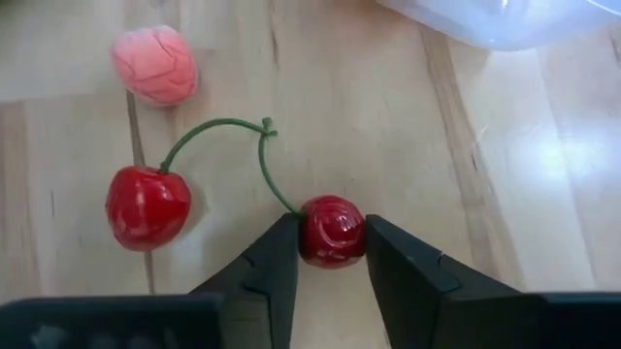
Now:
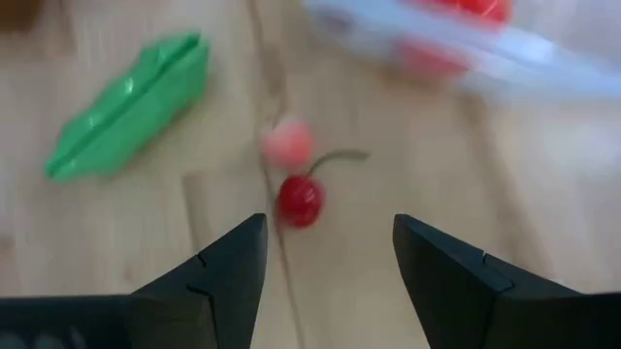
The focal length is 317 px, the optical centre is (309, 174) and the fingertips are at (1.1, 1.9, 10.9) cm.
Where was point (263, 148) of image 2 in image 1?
[117, 68]
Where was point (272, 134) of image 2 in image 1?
[122, 42]
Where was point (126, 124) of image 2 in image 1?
out of view
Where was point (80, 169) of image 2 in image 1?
out of view
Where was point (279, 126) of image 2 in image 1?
[135, 33]
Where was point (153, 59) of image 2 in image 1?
out of view
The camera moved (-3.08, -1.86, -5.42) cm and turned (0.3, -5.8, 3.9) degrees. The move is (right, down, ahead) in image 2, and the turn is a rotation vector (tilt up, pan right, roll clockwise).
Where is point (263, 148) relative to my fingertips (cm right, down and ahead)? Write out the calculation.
In image 1: (117, 68)
Lens distortion: small
With the camera's turn undone = (117, 68) rotated by (-0.3, 5.8, -3.9) degrees = (153, 87)
Disparity in x = 153 - 263 = -110 px
Pixels from centre = 153 - 309 = -156 px
Depth = (focal length * move right - pixels from centre * move ahead) / disparity = (317 * (-3.08) - (-156) * (-5.42)) / (-110) = (-976.36 - 845.52) / (-110) = -1821.88 / (-110) = 16.6 cm
Right of the camera = (x - centre x) * depth / focal length = (263 - 309) * 16.6 / 317 = -2.4 cm
Down from the camera = (y - centre y) * depth / focal length = (148 - 174) * 16.6 / 317 = -1.4 cm
Offset = (right, down, depth) - fingertips = (-2.4, -1.4, 16.6) - (1.1, 1.9, 10.9) = (-3.5, -3.3, 5.7) cm
Between the fingers? no
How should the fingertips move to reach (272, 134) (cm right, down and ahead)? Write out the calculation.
In image 1: (122, 42)
Lens distortion: small
With the camera's turn undone = (122, 42) rotated by (-0.3, 5.8, -3.9) degrees = (155, 62)
Disparity in x = 155 - 272 = -117 px
Pixels from centre = 155 - 309 = -154 px
Depth = (focal length * move right - pixels from centre * move ahead) / disparity = (317 * (-3.08) - (-154) * (-5.42)) / (-117) = (-976.36 - 834.68) / (-117) = -1811.04 / (-117) = 15.5 cm
Right of the camera = (x - centre x) * depth / focal length = (272 - 309) * 15.5 / 317 = -1.8 cm
Down from the camera = (y - centre y) * depth / focal length = (134 - 174) * 15.5 / 317 = -2.0 cm
Offset = (right, down, depth) - fingertips = (-1.8, -2.0, 15.5) - (1.1, 1.9, 10.9) = (-2.9, -3.9, 4.6) cm
Between the fingers? no
